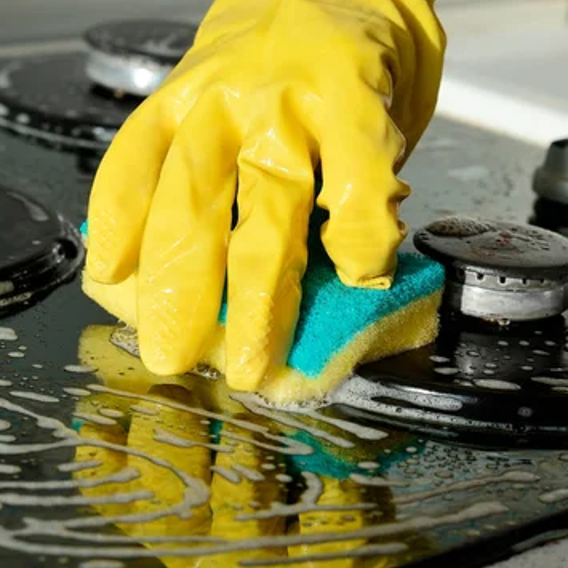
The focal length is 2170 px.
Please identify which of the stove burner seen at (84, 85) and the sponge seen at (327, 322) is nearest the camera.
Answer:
The sponge
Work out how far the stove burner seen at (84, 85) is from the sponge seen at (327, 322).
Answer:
37.2cm
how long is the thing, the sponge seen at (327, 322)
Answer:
11.2cm
